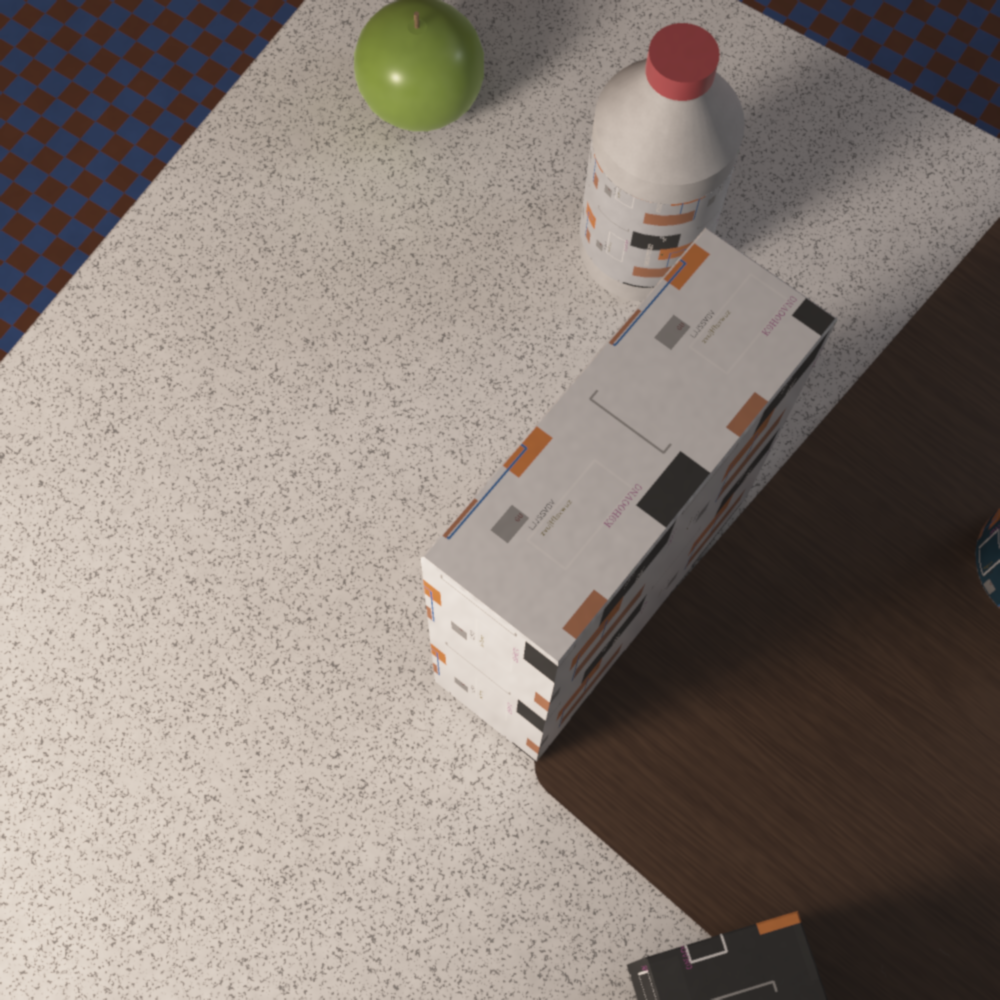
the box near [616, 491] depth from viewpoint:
0.520 m
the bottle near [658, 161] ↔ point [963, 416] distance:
0.215 m
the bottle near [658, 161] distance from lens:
0.654 m
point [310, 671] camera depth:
0.698 m
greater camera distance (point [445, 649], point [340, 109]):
Point [340, 109]
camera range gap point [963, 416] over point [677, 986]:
0.166 m
